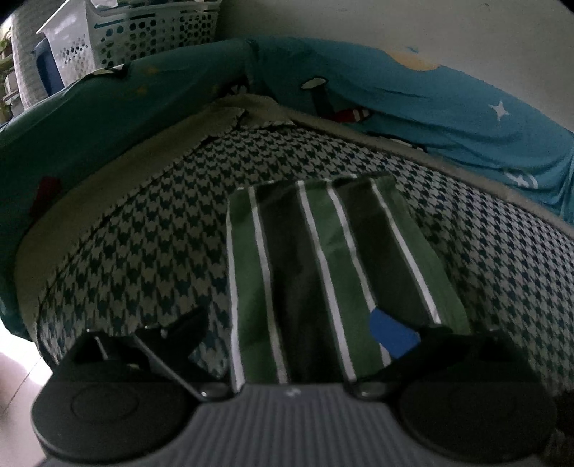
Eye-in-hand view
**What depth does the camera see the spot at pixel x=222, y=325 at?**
19.6 cm

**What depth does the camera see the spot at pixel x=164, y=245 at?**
24.1 cm

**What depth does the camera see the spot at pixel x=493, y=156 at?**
34.3 cm

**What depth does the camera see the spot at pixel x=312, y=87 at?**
44.3 cm

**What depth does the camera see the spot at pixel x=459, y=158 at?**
37.8 cm

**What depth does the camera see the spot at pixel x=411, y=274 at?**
20.2 cm

